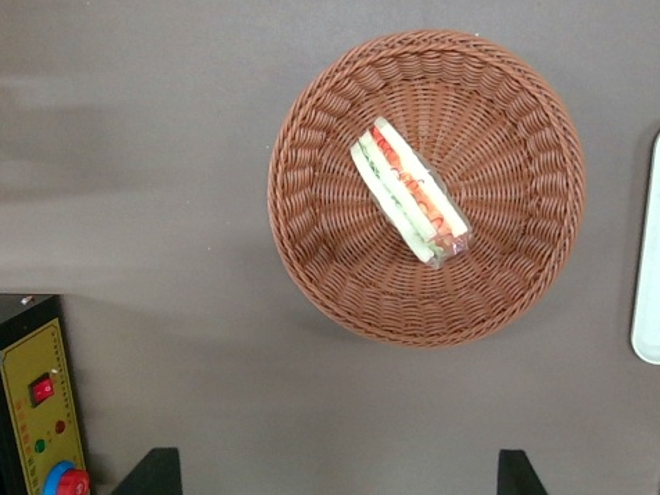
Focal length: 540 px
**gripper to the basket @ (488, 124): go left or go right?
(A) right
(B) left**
A

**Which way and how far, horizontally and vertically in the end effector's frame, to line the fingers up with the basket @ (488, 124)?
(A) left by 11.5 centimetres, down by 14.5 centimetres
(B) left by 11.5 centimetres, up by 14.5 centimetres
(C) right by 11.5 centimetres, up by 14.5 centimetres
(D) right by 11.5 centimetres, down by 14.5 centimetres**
C

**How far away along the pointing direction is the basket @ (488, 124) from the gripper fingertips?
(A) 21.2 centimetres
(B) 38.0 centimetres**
B

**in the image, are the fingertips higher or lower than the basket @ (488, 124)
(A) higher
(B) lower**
B

